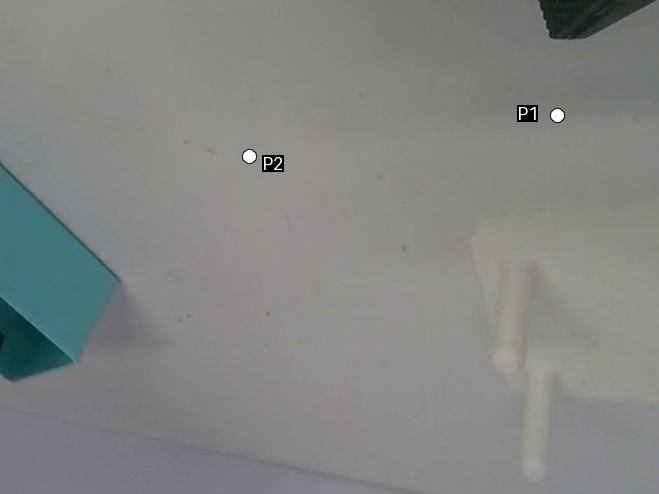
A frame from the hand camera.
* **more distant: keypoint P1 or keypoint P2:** keypoint P2
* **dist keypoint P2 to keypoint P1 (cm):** 14.9
